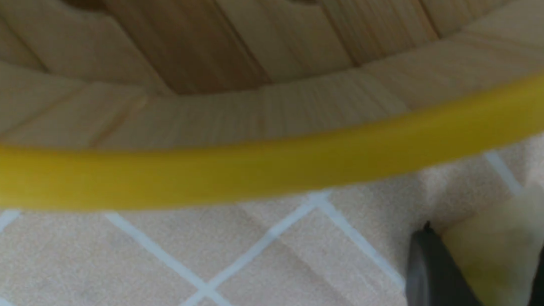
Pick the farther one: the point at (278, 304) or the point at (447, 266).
The point at (278, 304)
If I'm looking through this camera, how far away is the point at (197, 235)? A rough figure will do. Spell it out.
One hundred fifteen millimetres
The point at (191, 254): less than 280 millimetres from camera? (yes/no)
Yes
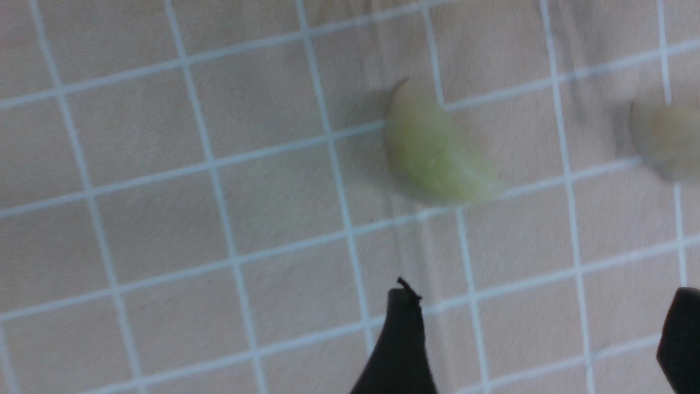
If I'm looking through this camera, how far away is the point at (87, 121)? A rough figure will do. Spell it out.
One hundred eighty-seven millimetres
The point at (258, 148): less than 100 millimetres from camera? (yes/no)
No
